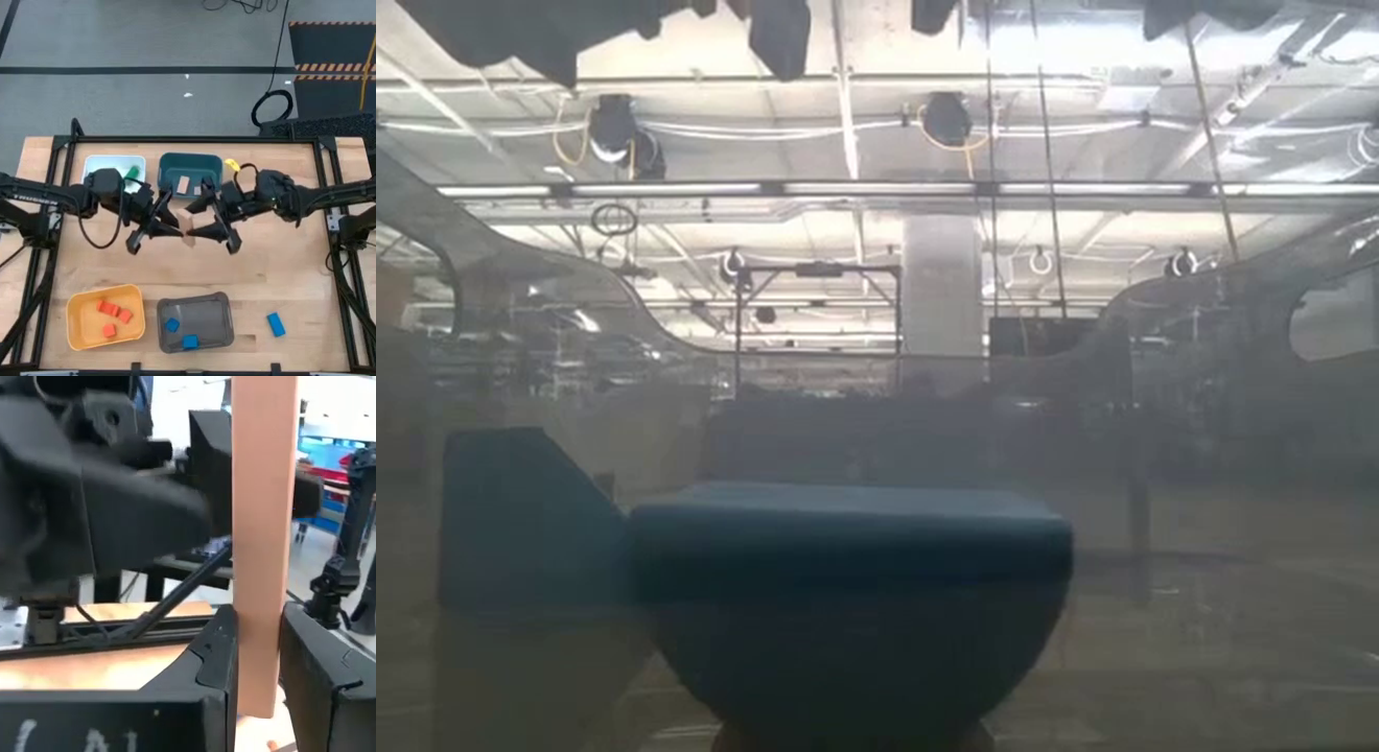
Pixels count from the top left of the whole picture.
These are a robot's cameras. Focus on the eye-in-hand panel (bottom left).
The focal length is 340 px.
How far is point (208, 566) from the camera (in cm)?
61.9
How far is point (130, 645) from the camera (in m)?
0.61
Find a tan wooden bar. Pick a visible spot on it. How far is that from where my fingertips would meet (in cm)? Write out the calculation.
Where the fingertips would meet: pixel (254, 627), depth ≈ 11.0 cm
Tan wooden bar: pixel (263, 533), depth ≈ 8.8 cm
Forward = object depth − fingertip depth = 8.8 − 11.0 = -2.2 cm
Right of the fingertips ≈ 0.0 cm
Down from the fingertips ≈ -2.8 cm
Distance = √(forward² + right² + down²) = √((-2.2)² + 0.0² + (-2.8)²) = 3.6 cm
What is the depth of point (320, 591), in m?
0.81
